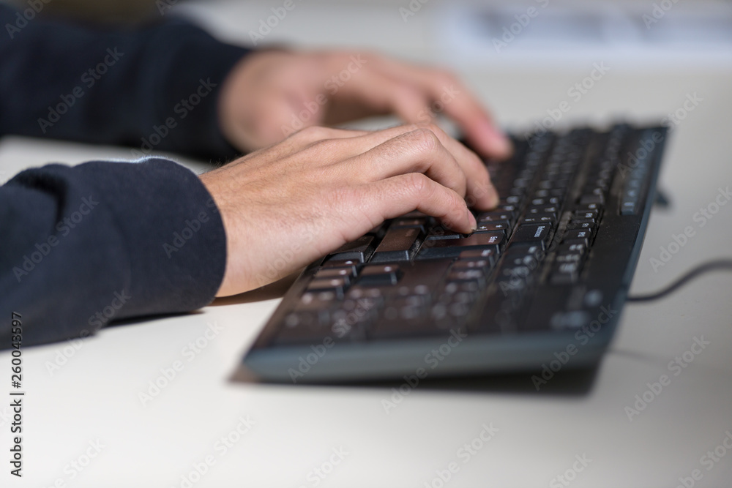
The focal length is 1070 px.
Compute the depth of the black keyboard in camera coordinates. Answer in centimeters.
50.8 cm
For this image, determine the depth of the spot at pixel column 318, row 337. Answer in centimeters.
47.6 cm
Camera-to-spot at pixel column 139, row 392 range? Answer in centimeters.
49.8 cm
